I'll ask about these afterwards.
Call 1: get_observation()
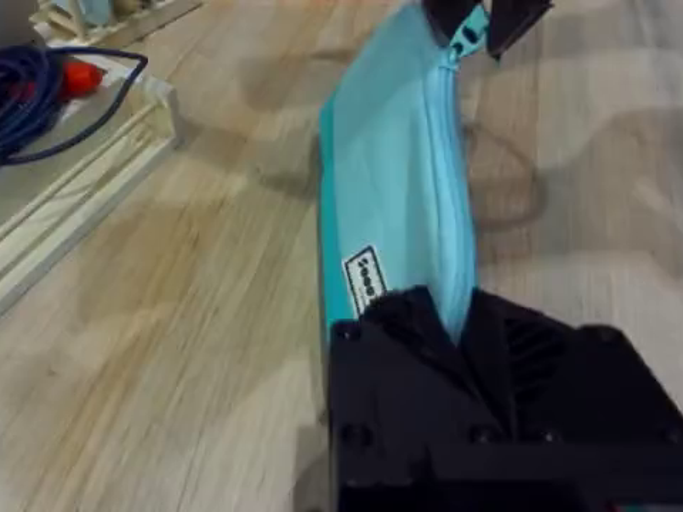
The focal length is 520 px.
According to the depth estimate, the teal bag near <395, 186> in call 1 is 214 mm from the camera.
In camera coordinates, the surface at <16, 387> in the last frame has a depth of 236 mm.
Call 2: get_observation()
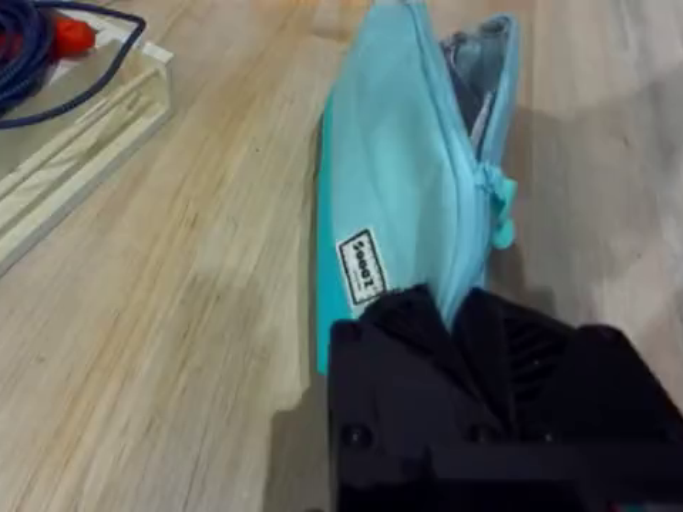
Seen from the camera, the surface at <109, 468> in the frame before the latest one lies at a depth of 220 mm.
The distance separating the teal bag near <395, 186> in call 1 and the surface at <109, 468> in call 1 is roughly 173 mm.
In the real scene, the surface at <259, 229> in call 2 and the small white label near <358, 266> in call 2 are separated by 77 mm, point to point.
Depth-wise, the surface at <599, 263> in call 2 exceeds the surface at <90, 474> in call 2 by 121 mm.
